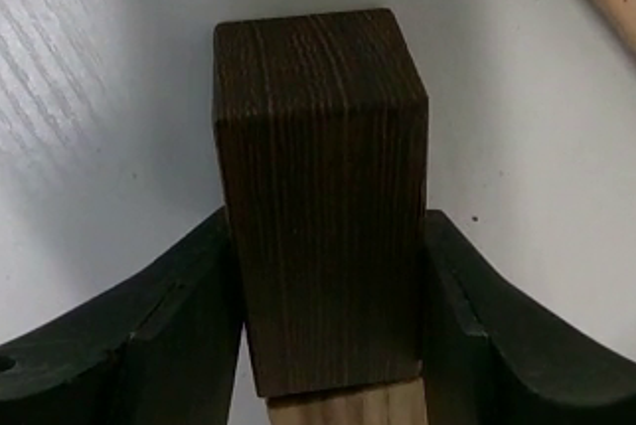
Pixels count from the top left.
How long does the dark brown block at pixel (318,99) measure from end to end?
A. 0.011 metres
B. 0.064 metres
C. 0.020 metres
D. 0.036 metres
Answer: B
Depth of the dark brown block at pixel (318,99) from the viewer?
A. 0.071 metres
B. 0.106 metres
C. 0.159 metres
Answer: B
Give your best guess for how wide the dark brown block at pixel (318,99) is. Answer in m.
Answer: 0.029 metres
